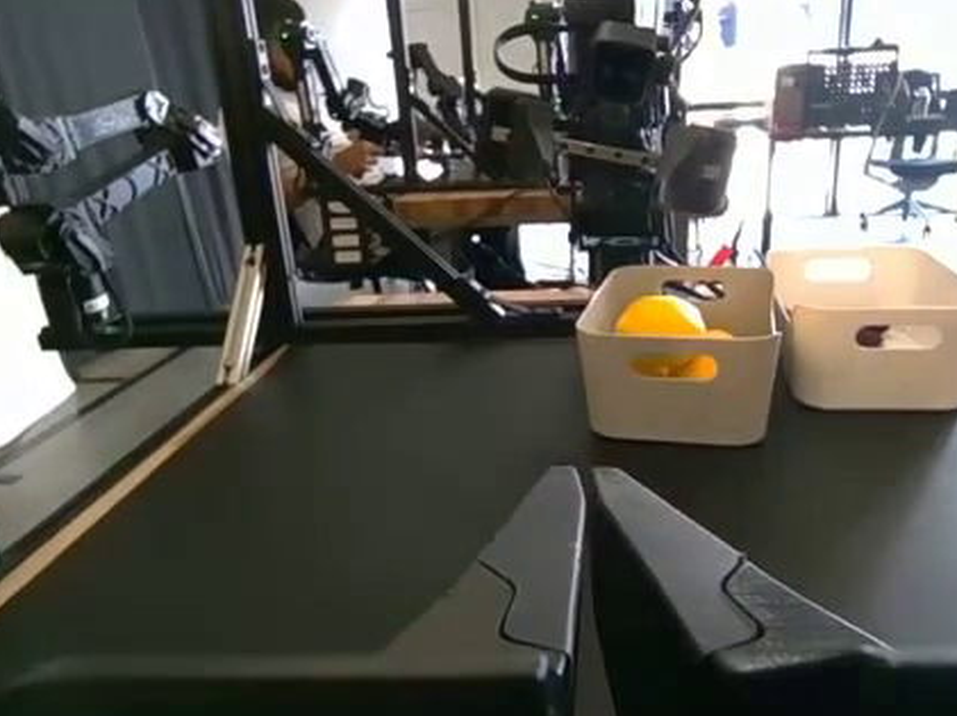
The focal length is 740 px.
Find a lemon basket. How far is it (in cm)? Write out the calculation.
Pixel: (680, 387)
Edge pixels: (580, 355), (778, 355)
Span in pixels = 778 − 580 = 198 px
Physical span ≈ 13.3 cm
Distance = focal length × physical span ÷ span in pixels = 740 × 13.3 ÷ 198 = 49.7 cm
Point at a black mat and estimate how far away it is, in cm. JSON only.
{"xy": [373, 469], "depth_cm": 51.6}
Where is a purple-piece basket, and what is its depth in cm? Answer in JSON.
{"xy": [880, 339], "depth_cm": 54.0}
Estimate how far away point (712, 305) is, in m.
0.66
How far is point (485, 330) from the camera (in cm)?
78.5
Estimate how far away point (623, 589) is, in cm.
8.2
